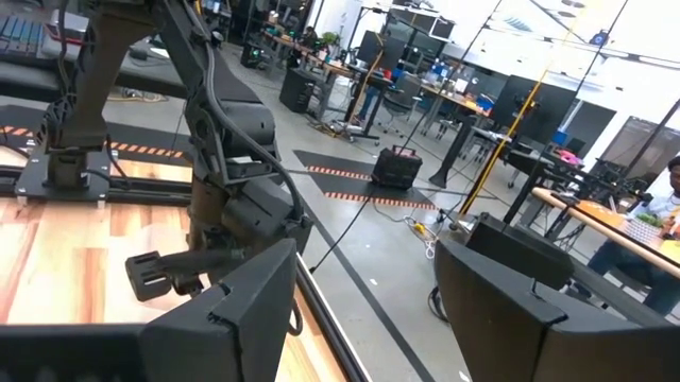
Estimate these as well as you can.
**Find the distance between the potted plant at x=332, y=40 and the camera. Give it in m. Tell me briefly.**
4.962 m or so.

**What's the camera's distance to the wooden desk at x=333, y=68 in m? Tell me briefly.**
It's 4.764 m away.

